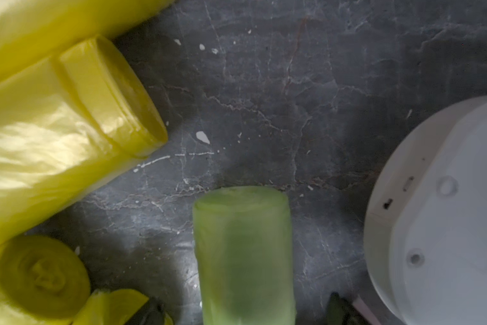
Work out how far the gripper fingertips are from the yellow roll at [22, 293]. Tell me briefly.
My estimate: 10 centimeters.

